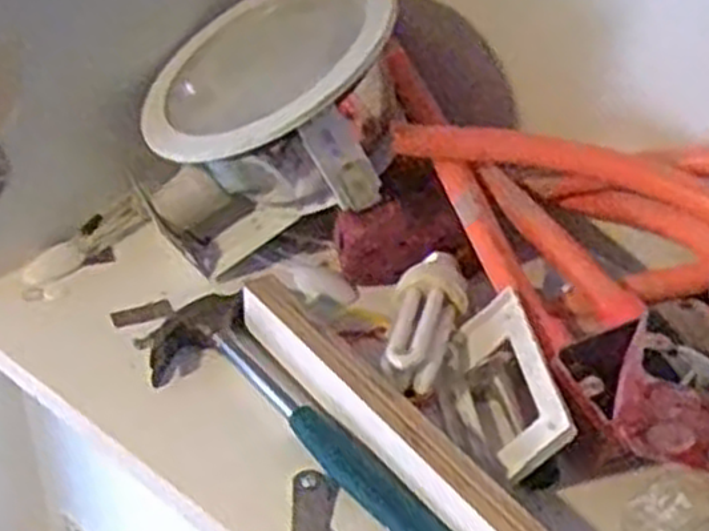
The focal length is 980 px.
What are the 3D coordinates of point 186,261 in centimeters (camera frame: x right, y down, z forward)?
(-11.6, -0.3, 67.3)

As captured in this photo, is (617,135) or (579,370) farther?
(617,135)

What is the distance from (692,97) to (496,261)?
21.0 centimetres

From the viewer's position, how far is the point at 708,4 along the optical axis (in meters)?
0.684

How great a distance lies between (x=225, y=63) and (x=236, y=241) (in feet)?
0.400

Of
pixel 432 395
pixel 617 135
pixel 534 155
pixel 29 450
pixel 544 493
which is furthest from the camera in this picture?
pixel 29 450

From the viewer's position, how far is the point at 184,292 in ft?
2.179

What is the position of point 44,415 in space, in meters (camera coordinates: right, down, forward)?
(-0.501, 0.243, 1.556)

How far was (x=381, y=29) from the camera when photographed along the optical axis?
60.0 cm

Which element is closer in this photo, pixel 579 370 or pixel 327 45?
pixel 579 370

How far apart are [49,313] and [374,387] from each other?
256 mm

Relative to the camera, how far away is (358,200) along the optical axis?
2.005 feet

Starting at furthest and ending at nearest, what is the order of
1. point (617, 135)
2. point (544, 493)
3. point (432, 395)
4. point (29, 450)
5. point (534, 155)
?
point (29, 450), point (617, 135), point (534, 155), point (432, 395), point (544, 493)

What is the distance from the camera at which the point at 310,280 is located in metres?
0.692

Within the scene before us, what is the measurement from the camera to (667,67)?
710mm

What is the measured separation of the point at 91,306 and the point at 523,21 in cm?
37.2

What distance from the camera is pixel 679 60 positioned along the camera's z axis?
0.705 m

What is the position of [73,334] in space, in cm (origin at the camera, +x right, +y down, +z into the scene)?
(-19.8, 4.9, 68.2)

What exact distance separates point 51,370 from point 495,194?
1.111 feet

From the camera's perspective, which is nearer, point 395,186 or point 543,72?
point 395,186

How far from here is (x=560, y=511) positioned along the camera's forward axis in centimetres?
52.0

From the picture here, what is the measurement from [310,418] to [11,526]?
1.339 metres

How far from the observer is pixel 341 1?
644 millimetres
